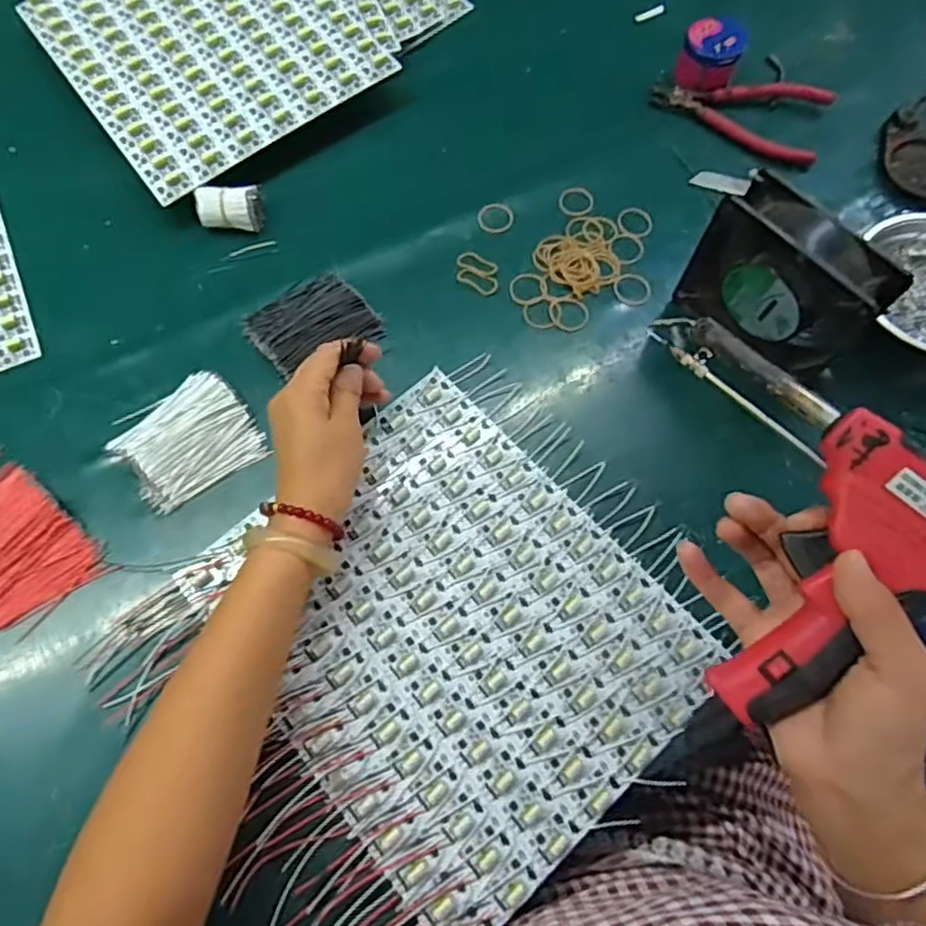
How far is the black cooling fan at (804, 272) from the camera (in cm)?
48.7
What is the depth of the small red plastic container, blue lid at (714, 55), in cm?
62.2
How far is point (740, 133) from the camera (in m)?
0.60
